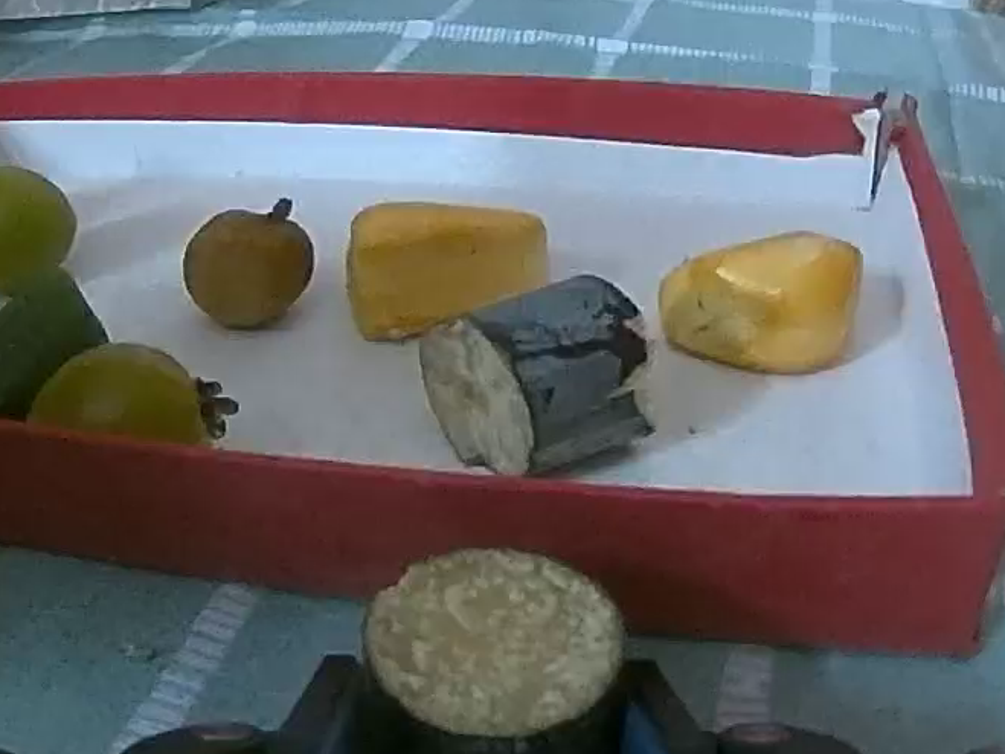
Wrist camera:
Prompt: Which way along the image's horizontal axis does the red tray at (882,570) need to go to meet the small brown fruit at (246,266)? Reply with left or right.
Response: Left.

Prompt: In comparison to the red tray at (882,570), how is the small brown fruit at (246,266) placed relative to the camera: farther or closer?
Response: Farther.

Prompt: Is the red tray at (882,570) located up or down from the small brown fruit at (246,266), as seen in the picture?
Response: Down.

